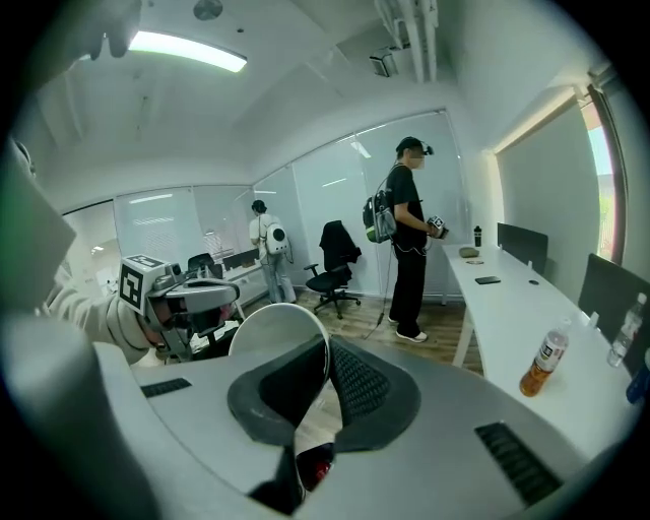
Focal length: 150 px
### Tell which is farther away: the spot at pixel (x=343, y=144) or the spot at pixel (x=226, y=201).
spot at pixel (x=226, y=201)

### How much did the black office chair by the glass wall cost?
The photo can't tell me what the chair cost.

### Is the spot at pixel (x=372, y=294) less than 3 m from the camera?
Yes.

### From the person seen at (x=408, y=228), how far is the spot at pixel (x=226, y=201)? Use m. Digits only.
2.92

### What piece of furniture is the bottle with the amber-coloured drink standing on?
Table

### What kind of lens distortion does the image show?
Wide fisheye curvature with dark corners

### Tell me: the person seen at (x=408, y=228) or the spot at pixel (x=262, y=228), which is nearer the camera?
person seen at (x=408, y=228)

